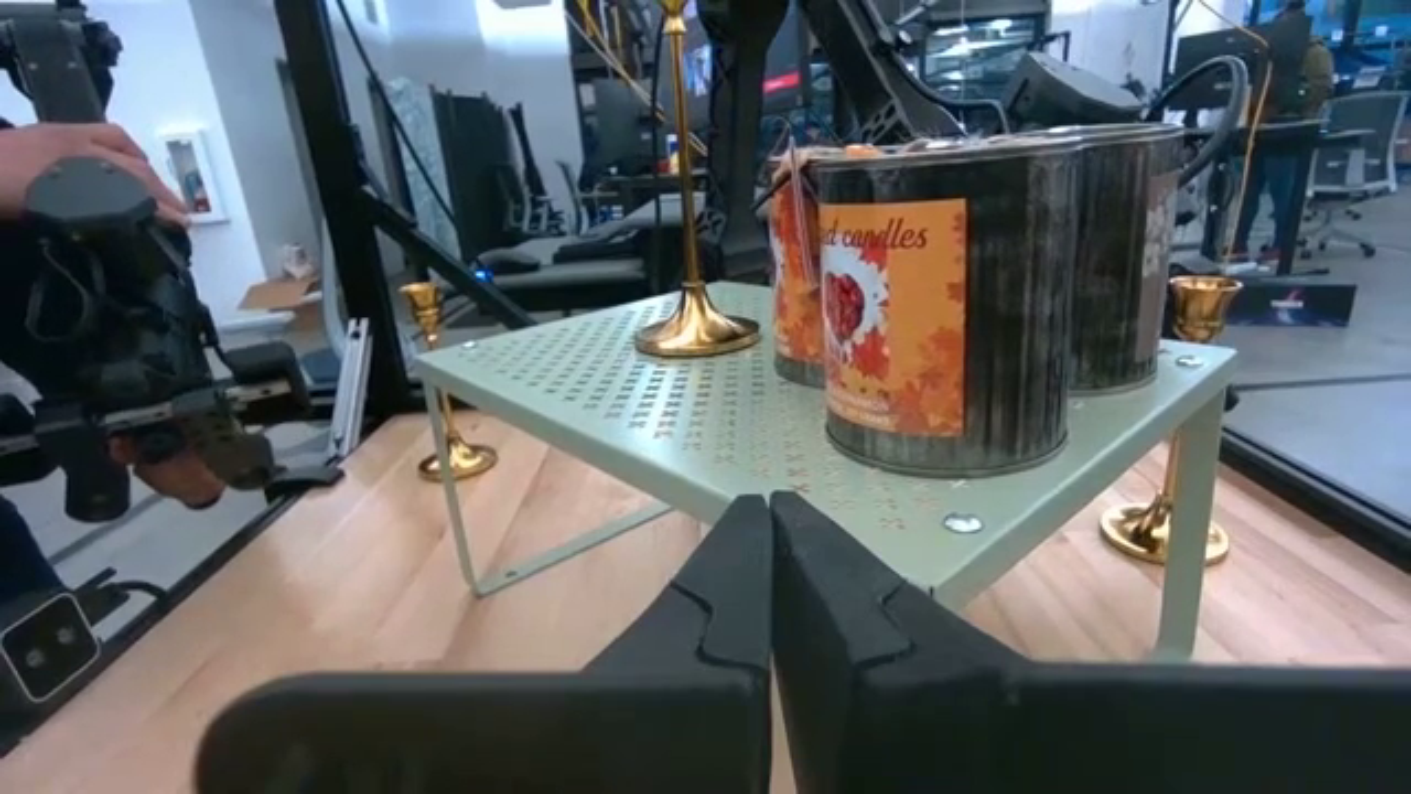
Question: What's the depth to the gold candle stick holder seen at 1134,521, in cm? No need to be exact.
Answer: It's roughly 45cm from the lens.

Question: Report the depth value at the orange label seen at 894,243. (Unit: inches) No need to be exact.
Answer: 7in, roughly.

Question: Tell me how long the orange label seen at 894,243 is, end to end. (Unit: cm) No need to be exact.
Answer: 6cm or so.

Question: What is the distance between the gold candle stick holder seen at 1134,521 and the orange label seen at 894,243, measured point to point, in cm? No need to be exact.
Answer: Close to 38cm.

